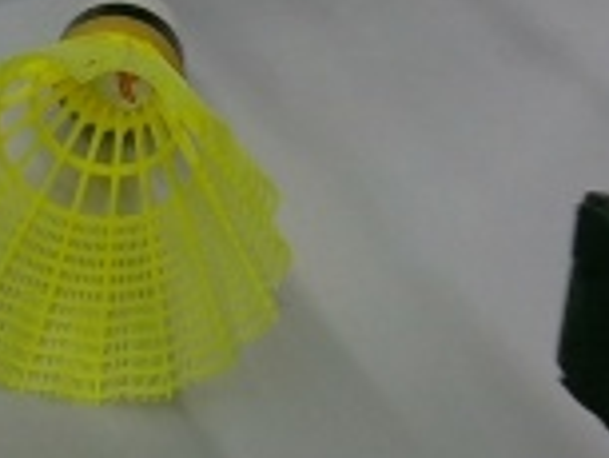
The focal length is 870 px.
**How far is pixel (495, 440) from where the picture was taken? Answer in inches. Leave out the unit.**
6

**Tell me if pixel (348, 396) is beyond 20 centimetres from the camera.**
nope

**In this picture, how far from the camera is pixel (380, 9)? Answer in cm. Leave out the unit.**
22

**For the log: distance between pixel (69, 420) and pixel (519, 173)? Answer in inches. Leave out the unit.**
4

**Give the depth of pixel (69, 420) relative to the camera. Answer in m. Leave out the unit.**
0.14

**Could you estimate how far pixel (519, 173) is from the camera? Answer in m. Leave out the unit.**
0.20

